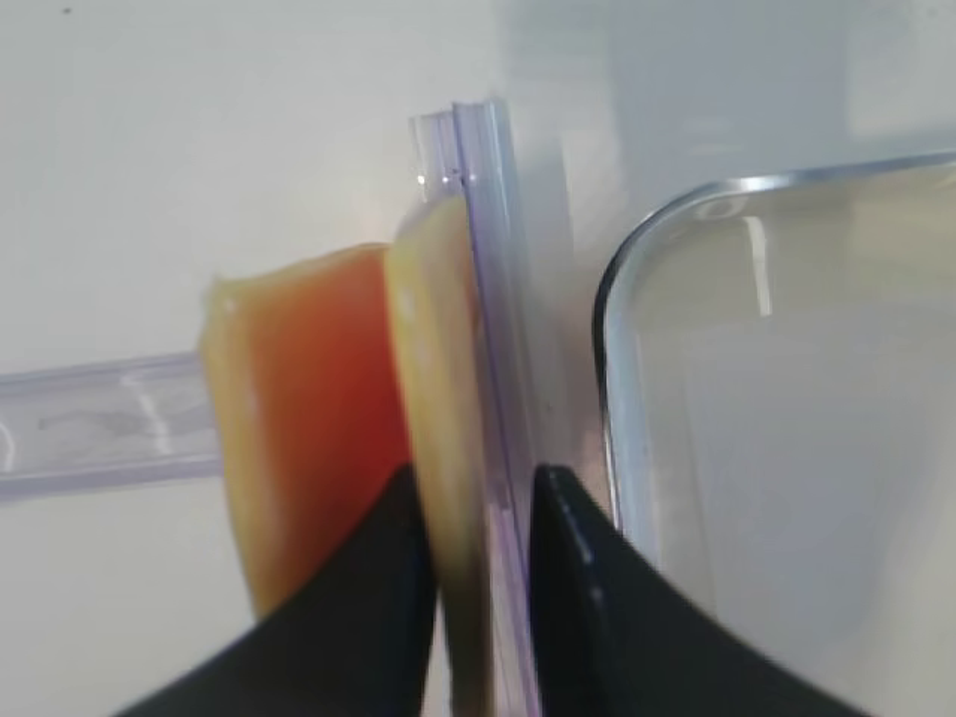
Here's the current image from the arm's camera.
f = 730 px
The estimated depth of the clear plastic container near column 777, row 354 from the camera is 18 cm.
